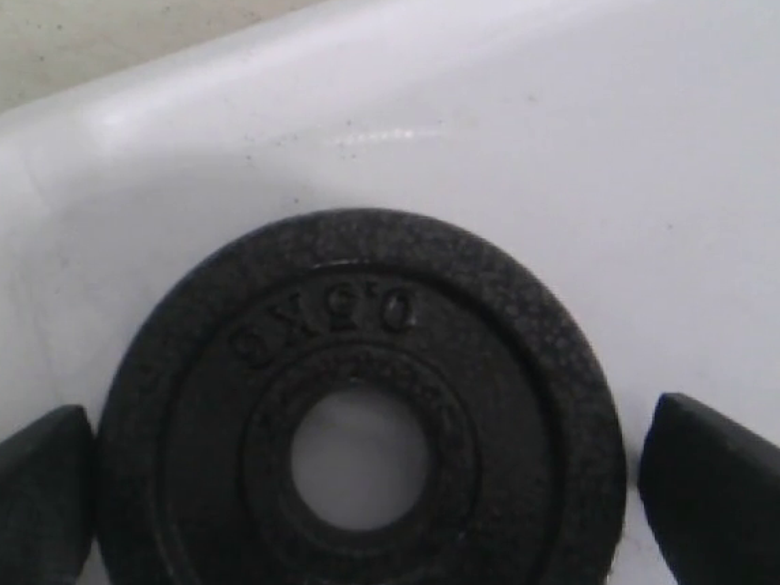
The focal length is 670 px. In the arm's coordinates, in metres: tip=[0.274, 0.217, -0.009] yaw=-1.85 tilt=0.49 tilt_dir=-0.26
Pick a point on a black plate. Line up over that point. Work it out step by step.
Black plate: at (360, 453)
Spot straight below the gripper: (377, 462)
Error right in the image ≈ -0.003 m
Error up in the image ≈ 0.001 m
Image right, in the arm's axes = (cos(yaw), sin(yaw)) = (cos(-1.85), sin(-1.85)) = (-0.276, -0.961)
Image up, in the arm's axes = (-sin(yaw), cos(yaw)) = (0.961, -0.276)
Move = error right × image right + error up × image up = -0.003 × (-0.276, -0.961) + 0.001 × (0.961, -0.276) = (0.002, 0.003) m
Target = tip + move = (0.274, 0.217) + (0.002, 0.003) = (0.276, 0.220) m
Length of the move = √(0.002² + 0.003²) = 0.004 m
Lined up before the move (within 0.02 m)? 0.004 < 0.02, so yes
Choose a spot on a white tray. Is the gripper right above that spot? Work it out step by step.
White tray: at (549, 155)
Spot straight below the gripper: (377, 462)
Error right in the image ≈ 0.033 m
Error up in the image ≈ 0.058 m
Image right, in the arm's axes = (cos(yaw), sin(yaw)) = (cos(-1.85), sin(-1.85)) = (-0.276, -0.961)
Image up, in the arm's axes = (-sin(yaw), cos(yaw)) = (0.961, -0.276)
Move = error right × image right + error up × image up = 0.033 × (-0.276, -0.961) + 0.058 × (0.961, -0.276) = (0.047, -0.048) m
Target = tip + move = (0.274, 0.217) + (0.047, -0.048) = (0.321, 0.169) m
Length of the move = √(0.047² + (-0.048)²) = 0.067 m
Lined up (within 0.02 m)? 0.067 ≥ 0.02, so no
